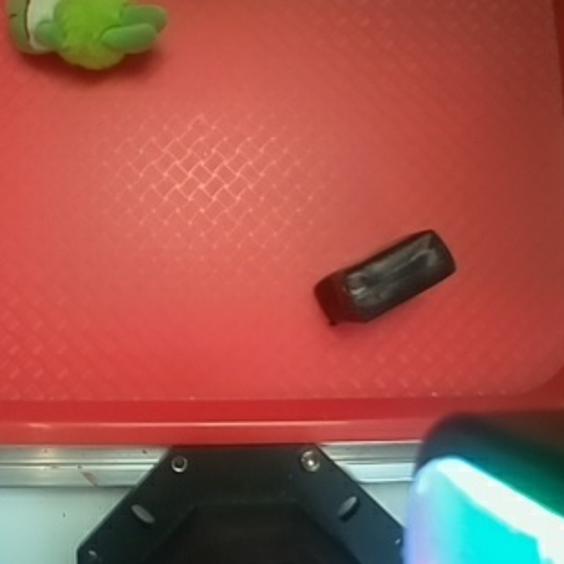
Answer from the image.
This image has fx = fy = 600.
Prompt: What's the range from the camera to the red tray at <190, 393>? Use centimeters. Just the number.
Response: 28.4

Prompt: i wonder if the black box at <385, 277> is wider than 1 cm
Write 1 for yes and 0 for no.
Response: 1

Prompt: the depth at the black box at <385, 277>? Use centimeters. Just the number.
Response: 25.3

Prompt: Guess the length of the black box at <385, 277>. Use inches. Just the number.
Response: 2.4

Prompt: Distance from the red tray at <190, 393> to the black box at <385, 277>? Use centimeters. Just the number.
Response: 10.4

